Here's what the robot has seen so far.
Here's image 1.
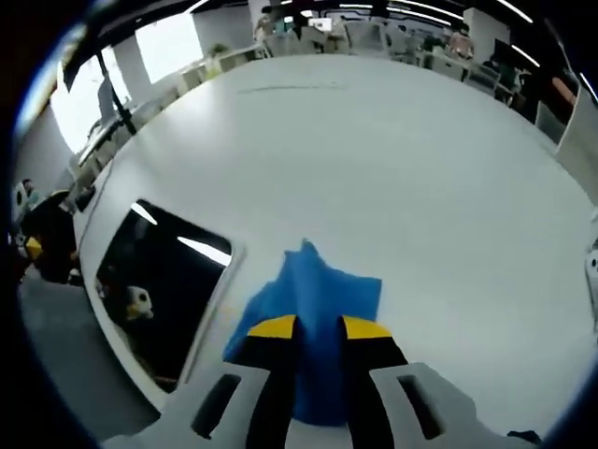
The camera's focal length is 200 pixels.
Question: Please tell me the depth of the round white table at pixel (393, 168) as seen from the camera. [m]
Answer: Roughly 0.196 metres.

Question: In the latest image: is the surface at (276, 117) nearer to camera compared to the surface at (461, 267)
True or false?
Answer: false

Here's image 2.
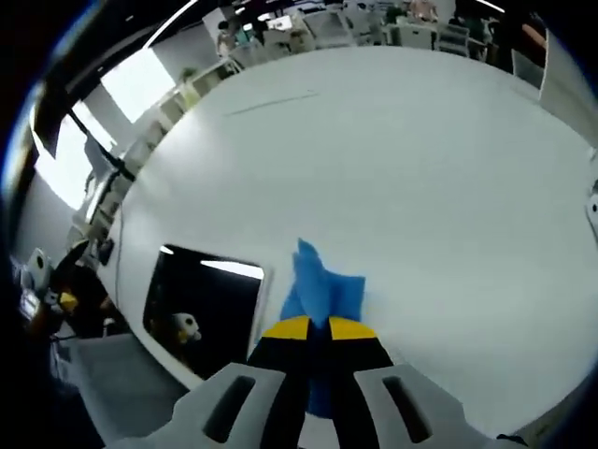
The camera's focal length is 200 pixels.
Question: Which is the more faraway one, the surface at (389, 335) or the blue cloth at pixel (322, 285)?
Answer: The surface at (389, 335) lies farther out.

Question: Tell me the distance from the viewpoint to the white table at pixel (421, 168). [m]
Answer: Somewhere near 0.209 metres.

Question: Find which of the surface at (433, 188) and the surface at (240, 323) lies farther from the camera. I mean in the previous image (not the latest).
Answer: the surface at (433, 188)

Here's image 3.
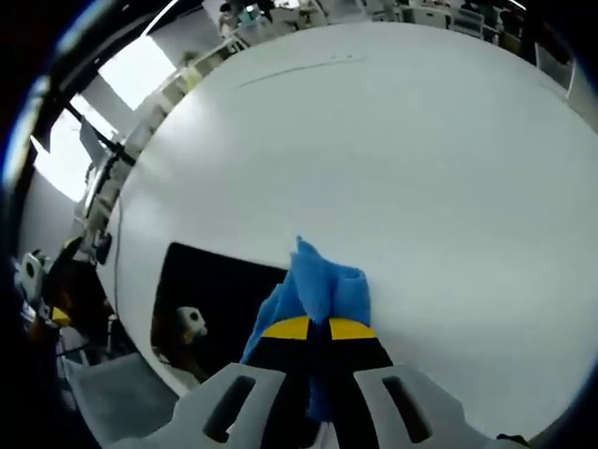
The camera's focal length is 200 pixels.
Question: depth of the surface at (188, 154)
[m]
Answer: It's about 0.295 metres away.

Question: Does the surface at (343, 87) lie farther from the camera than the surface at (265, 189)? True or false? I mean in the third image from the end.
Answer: true

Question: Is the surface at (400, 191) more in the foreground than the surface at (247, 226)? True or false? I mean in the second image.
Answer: true

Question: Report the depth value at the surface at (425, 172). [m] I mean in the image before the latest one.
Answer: Close to 0.205 metres.

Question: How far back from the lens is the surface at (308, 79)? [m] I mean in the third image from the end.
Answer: 0.398 metres.

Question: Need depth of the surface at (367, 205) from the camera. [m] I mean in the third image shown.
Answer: Around 0.155 metres.

